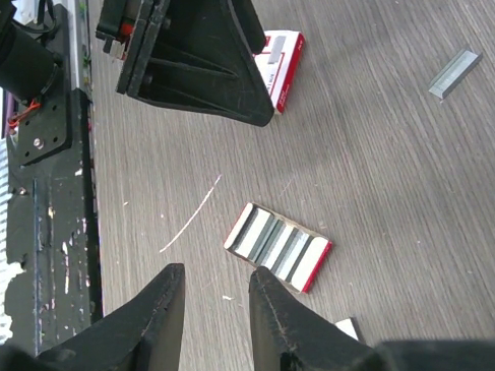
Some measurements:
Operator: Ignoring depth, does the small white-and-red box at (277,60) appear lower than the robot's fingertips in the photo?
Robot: No.
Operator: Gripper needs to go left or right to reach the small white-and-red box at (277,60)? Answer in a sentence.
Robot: To center on the small white-and-red box at (277,60), the arm must translate right.
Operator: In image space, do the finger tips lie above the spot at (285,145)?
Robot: No.
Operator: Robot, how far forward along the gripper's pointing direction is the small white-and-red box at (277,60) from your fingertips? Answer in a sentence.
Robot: The along-axis distance from the fingertips to the small white-and-red box at (277,60) works out to 23.6 cm.
